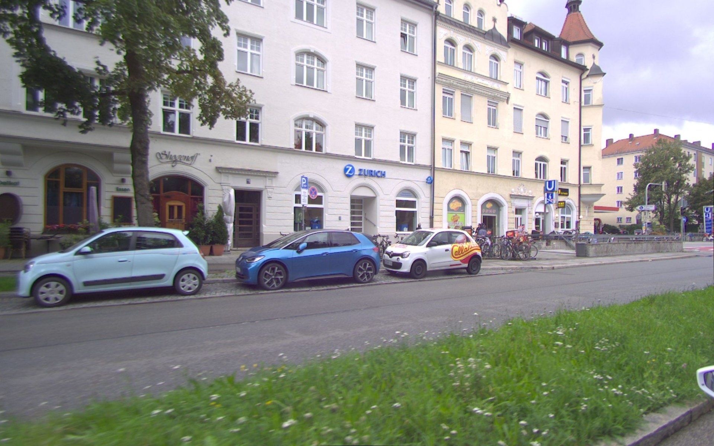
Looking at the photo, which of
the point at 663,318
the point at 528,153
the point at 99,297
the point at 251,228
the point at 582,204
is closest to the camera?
the point at 663,318

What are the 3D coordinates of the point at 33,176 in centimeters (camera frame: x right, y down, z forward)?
(-1300, -187, 1460)

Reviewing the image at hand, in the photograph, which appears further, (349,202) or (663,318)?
(349,202)

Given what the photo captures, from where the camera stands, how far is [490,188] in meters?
28.1

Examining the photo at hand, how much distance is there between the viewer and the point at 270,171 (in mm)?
19290

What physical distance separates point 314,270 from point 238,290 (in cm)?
204

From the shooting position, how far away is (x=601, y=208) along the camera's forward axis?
239 ft

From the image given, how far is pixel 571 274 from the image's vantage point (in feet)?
40.0

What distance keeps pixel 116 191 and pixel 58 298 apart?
10.1 metres

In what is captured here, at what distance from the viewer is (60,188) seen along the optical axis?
1518 cm

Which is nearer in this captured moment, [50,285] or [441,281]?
[50,285]

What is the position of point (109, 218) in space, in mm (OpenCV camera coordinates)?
(-10847, -312, 15843)

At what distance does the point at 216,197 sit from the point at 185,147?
8.68 feet

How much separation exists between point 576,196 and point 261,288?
3367 cm

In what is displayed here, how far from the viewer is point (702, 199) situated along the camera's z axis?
57438mm

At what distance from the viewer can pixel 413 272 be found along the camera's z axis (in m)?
11.9

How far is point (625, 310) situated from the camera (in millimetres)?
4327

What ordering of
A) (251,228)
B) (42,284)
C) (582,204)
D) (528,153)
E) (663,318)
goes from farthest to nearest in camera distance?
(582,204)
(528,153)
(251,228)
(42,284)
(663,318)

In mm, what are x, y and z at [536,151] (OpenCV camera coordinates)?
(15012, -6037, 31034)

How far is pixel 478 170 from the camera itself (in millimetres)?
27161

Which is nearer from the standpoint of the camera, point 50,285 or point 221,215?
point 50,285

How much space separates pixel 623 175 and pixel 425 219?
7013cm

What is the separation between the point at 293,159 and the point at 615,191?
79.0 m
